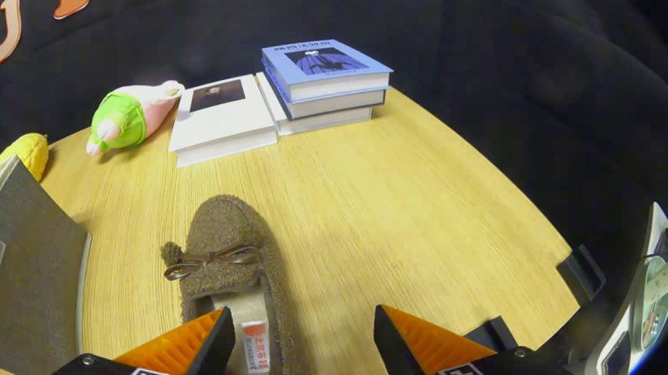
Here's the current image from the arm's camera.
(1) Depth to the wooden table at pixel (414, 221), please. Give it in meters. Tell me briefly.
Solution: The z-distance from the camera to the wooden table at pixel (414, 221) is 0.299 meters.
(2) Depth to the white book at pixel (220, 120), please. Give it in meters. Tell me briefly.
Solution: The z-distance from the camera to the white book at pixel (220, 120) is 0.402 meters.
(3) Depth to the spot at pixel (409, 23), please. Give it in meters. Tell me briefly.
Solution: The z-distance from the camera to the spot at pixel (409, 23) is 0.677 meters.
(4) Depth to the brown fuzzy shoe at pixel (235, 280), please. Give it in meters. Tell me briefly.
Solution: The z-distance from the camera to the brown fuzzy shoe at pixel (235, 280) is 0.173 meters.
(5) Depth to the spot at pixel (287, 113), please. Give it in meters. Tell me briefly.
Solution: The z-distance from the camera to the spot at pixel (287, 113) is 0.409 meters.
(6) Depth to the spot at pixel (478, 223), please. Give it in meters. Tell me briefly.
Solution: The z-distance from the camera to the spot at pixel (478, 223) is 0.297 meters.
